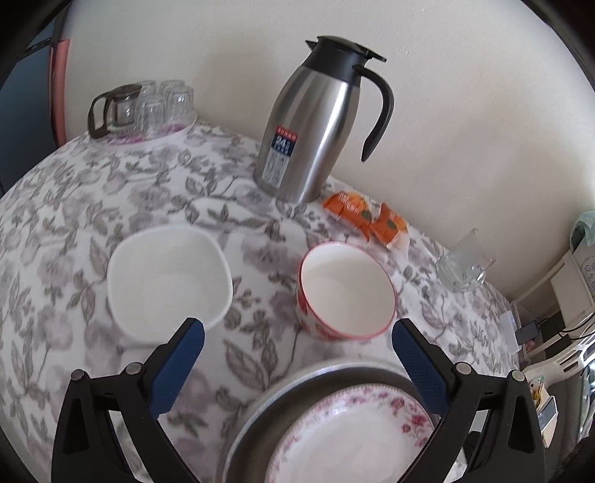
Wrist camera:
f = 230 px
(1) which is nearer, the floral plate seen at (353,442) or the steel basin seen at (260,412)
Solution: the steel basin
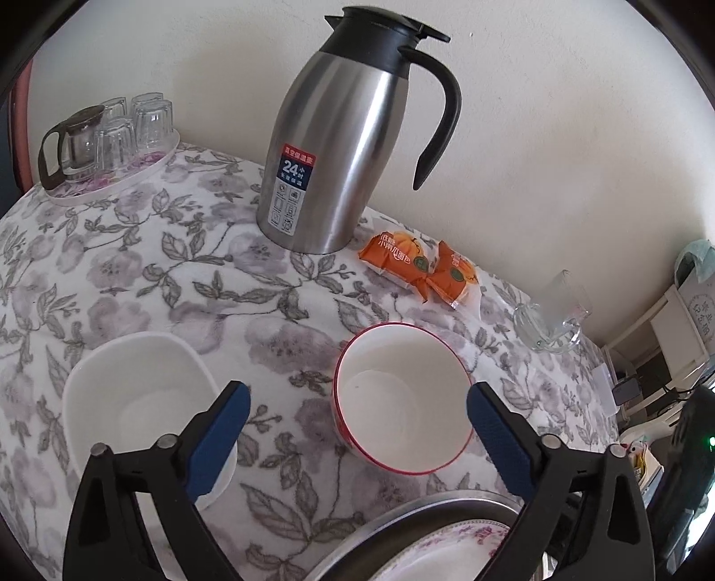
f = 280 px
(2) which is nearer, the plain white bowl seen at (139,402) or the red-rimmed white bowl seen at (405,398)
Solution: the plain white bowl
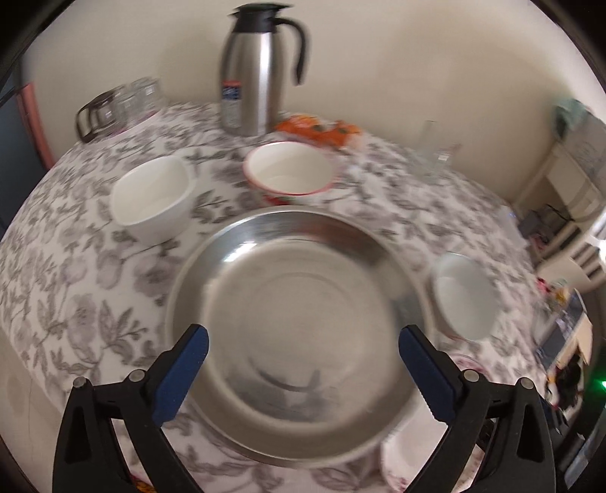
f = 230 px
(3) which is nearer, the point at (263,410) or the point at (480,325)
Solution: the point at (263,410)
